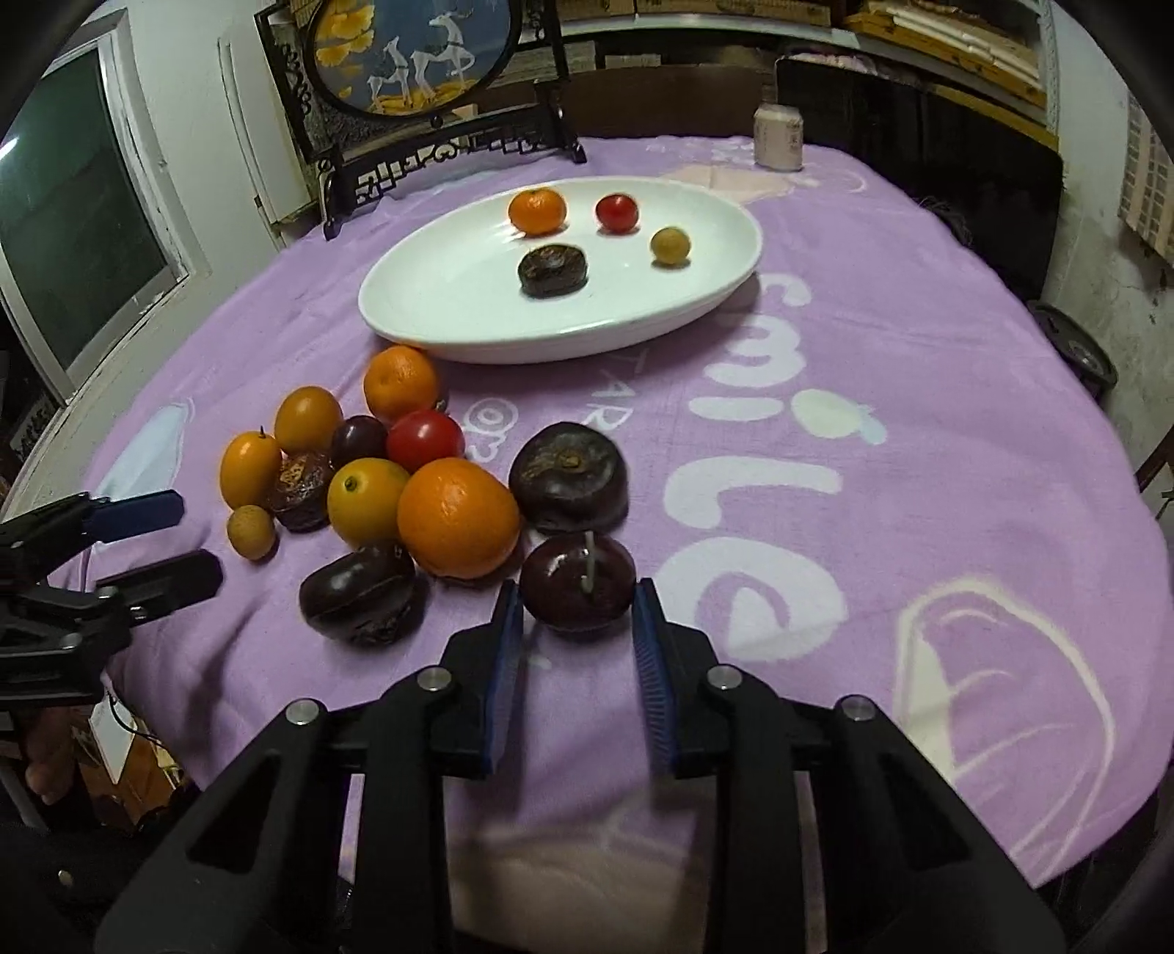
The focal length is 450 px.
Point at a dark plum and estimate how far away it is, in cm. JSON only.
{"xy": [577, 591], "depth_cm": 11.2}
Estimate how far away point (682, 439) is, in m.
0.18
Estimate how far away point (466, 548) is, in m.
0.13
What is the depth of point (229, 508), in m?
0.19
